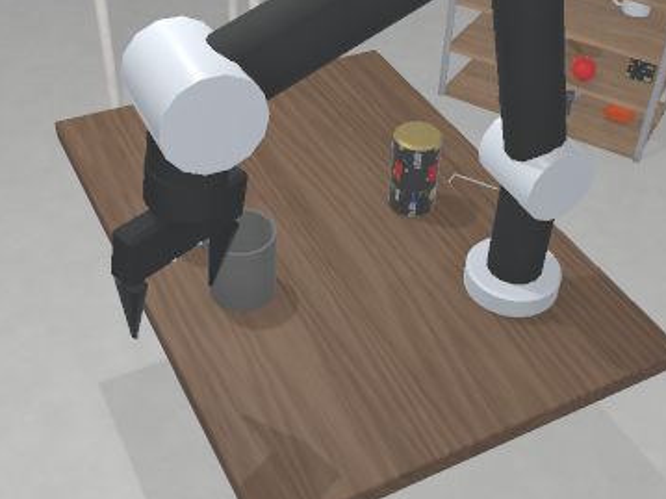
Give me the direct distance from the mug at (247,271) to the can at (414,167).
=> From the mug at (247,271) to the can at (414,167) it is 27.8cm.
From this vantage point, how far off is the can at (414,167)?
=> The depth of the can at (414,167) is 124.9cm.
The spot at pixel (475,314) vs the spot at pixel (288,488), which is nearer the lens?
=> Comparing the spot at pixel (475,314) and the spot at pixel (288,488), the smaller distance from the camera belongs to the spot at pixel (288,488).
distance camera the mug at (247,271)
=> The range from the camera to the mug at (247,271) is 112.4cm.
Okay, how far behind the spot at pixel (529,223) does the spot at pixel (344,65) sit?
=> The spot at pixel (344,65) is farther from the camera than the spot at pixel (529,223) by 50.8cm.
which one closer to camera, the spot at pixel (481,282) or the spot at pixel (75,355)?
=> Looking at the spot at pixel (481,282) and the spot at pixel (75,355), the camera sits closer to the spot at pixel (481,282).
